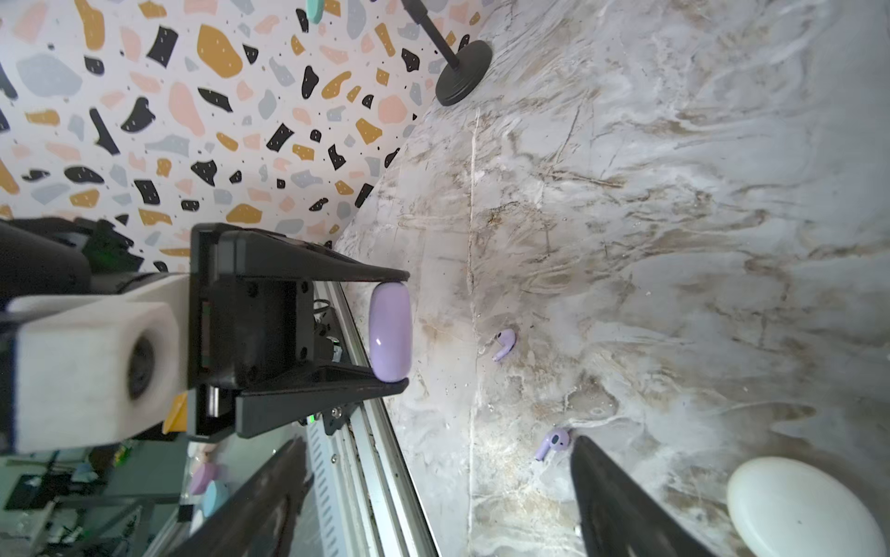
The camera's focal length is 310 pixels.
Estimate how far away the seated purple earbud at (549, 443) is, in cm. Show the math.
Actual span ≈ 2.7 cm
Edge pixels: (537, 450), (568, 435)
Span in the image = √((568 - 537)² + (450 - 435)²) = 34 px
Distance from the camera = focal length × actual span / span in the image = 310 × 2.7 / 34 = 24.6 cm
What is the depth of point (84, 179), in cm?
50.2
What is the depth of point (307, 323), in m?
0.204
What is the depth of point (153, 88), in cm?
48.9
